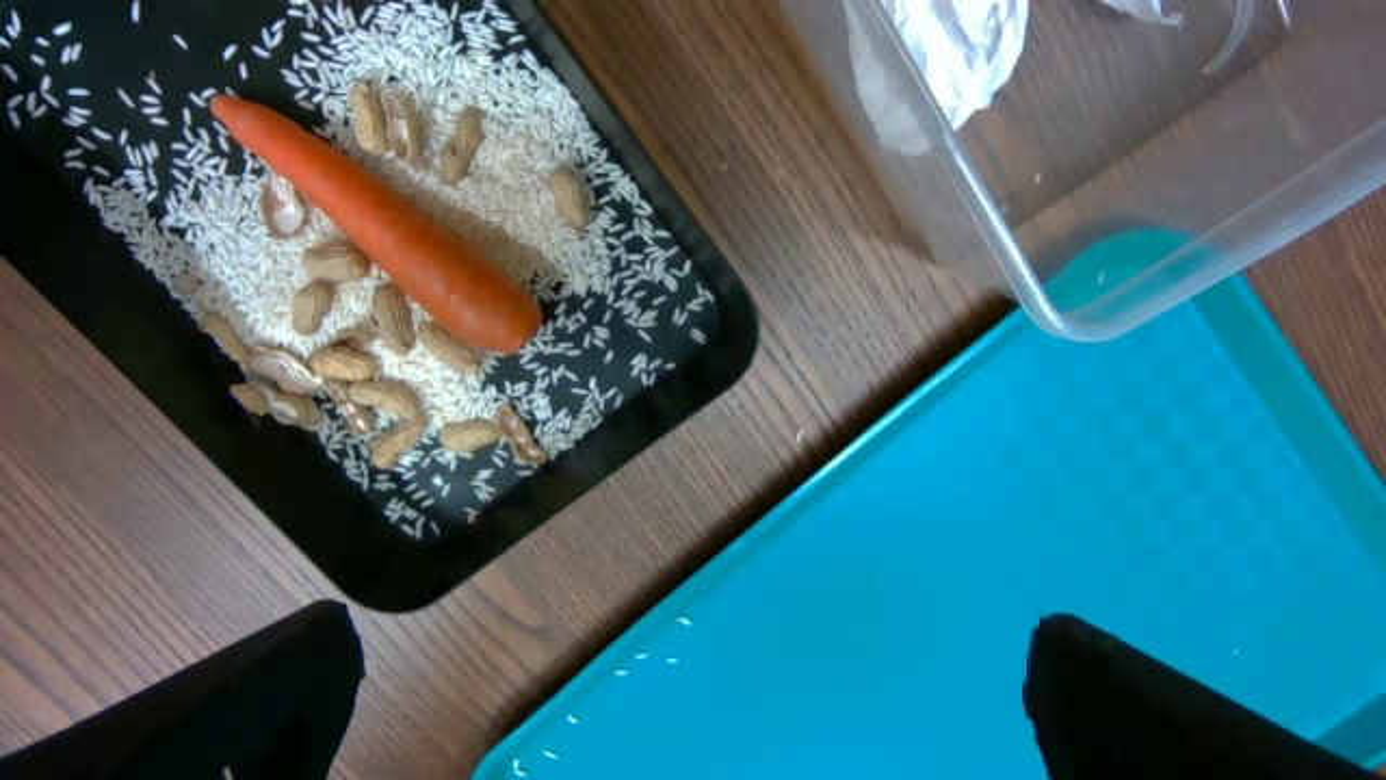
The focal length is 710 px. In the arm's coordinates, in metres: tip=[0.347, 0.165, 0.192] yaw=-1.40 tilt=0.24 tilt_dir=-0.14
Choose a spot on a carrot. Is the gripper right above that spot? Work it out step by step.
Carrot: pixel (460, 284)
Where the gripper would land: (657, 365)
Gap right in the image ≈ -0.069 m
Gap up in the image ≈ 0.033 m
Image right, in the arm's axes = (cos(yaw), sin(yaw)) = (cos(-1.40), sin(-1.40)) = (0.170, -0.985)
Image up, in the arm's axes = (-sin(yaw), cos(yaw)) = (0.985, 0.170)
Move = gap right × image right + gap up × image up = -0.069 × (0.170, -0.985) + 0.033 × (0.985, 0.170) = (0.021, 0.074) m
Goal = tip + move = (0.347, 0.165) + (0.021, 0.074) = (0.368, 0.239) m
Distance to move = √(0.021² + 0.074²) = 0.077 m
Lined up (within 0.02 m)? 0.077 ≥ 0.02, so no
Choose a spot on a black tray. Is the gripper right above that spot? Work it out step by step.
Black tray: pixel (386, 570)
Where the gripper would land: (657, 365)
Gap right in the image ≈ -0.109 m
Gap up in the image ≈ -0.082 m
Image right, in the arm's axes = (cos(yaw), sin(yaw)) = (cos(-1.40), sin(-1.40)) = (0.170, -0.985)
Image up, in the arm's axes = (-sin(yaw), cos(yaw)) = (0.985, 0.170)
Move = gap right × image right + gap up × image up = -0.109 × (0.170, -0.985) + (-0.082) × (0.985, 0.170) = (-0.099, 0.093) m
Goal = tip + move = (0.347, 0.165) + (-0.099, 0.093) = (0.248, 0.258) m
Distance to move = √((-0.099)² + 0.093²) = 0.136 m
Lined up (within 0.02 m)? 0.136 ≥ 0.02, so no
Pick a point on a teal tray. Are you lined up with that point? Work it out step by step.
Teal tray: pixel (1129, 484)
Where the gripper would land: (657, 365)
Gap right in the image ≈ 0.209 m
Gap up in the image ≈ -0.054 m
Image right, in the arm's axes = (cos(yaw), sin(yaw)) = (cos(-1.40), sin(-1.40)) = (0.170, -0.985)
Image up, in the arm's axes = (-sin(yaw), cos(yaw)) = (0.985, 0.170)
Move = gap right × image right + gap up × image up = 0.209 × (0.170, -0.985) + (-0.054) × (0.985, 0.170) = (-0.018, -0.215) m
Goal = tip + move = (0.347, 0.165) + (-0.018, -0.215) = (0.329, -0.050) m
Distance to move = √((-0.018)² + (-0.215)²) = 0.216 m
Lined up (within 0.02 m)? 0.216 ≥ 0.02, so no
